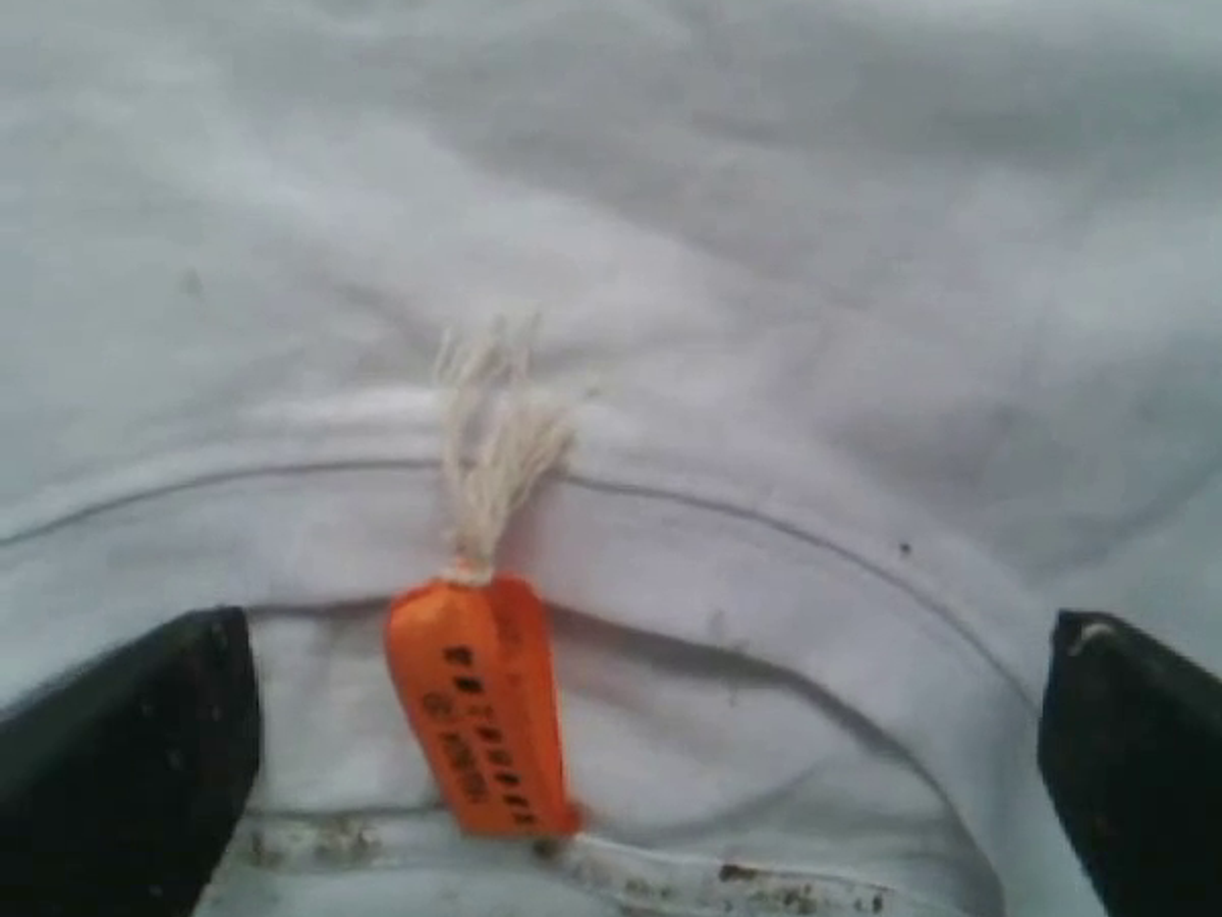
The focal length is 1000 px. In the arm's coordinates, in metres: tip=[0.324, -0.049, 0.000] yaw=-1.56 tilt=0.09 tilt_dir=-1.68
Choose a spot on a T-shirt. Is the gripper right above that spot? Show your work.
T-shirt: pixel (911, 261)
Spot straight below the gripper: (650, 616)
Gap right in the image ≈ 0.031 m
Gap up in the image ≈ 0.047 m
Image right, in the arm's axes = (cos(yaw), sin(yaw)) = (cos(-1.56), sin(-1.56)) = (0.011, -1.000)
Image up, in the arm's axes = (-sin(yaw), cos(yaw)) = (1.000, 0.011)
Move = gap right · image right + gap up · image up = 0.031 · (0.011, -1.000) + 0.047 · (1.000, 0.011) = (0.047, -0.030) m
Goal = tip + move = (0.324, -0.049) + (0.047, -0.030) = (0.371, -0.079) m
Distance to move = √(0.047² + (-0.030)²) = 0.056 m
Lined up (within 0.02 m)? 0.056 ≥ 0.02, so no
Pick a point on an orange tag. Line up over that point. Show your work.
Orange tag: pixel (469, 649)
Spot straight below the gripper: (650, 616)
Gap right in the image ≈ -0.022 m
Gap up in the image ≈ 0.009 m, ignoring height (the point only appears below the landing spot because of the viewpoint)
Image right, in the arm's axes = (cos(yaw), sin(yaw)) = (cos(-1.56), sin(-1.56)) = (0.011, -1.000)
Image up, in the arm's axes = (-sin(yaw), cos(yaw)) = (1.000, 0.011)
Move = gap right · image right + gap up · image up = -0.022 · (0.011, -1.000) + 0.009 · (1.000, 0.011) = (0.009, 0.022) m
Goal = tip + move = (0.324, -0.049) + (0.009, 0.022) = (0.333, -0.027) m
Distance to move = √(0.009² + 0.022²) = 0.024 m
Already lined up (within 0.02 m)? 0.024 ≥ 0.02, so no
